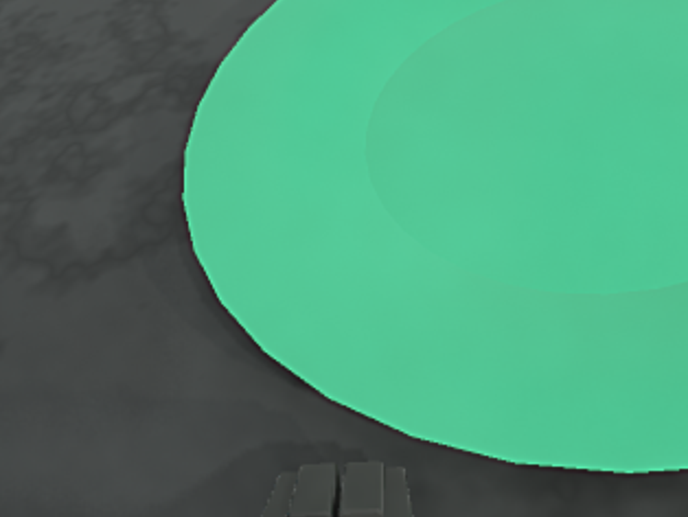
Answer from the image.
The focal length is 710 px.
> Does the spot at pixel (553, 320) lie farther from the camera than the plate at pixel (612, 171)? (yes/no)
No.
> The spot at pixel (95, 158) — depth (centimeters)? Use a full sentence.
The estimated depth of the spot at pixel (95, 158) from the camera is 23.6 centimeters.
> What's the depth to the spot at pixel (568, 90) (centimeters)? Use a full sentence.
The range from the camera to the spot at pixel (568, 90) is 19.5 centimeters.
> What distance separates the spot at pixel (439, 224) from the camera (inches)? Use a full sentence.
From where the picture was taken, the spot at pixel (439, 224) is about 6.9 inches away.
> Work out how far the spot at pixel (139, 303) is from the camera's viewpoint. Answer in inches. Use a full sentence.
From where the picture was taken, the spot at pixel (139, 303) is about 7.5 inches away.
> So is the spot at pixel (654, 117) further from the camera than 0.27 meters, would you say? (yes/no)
No.
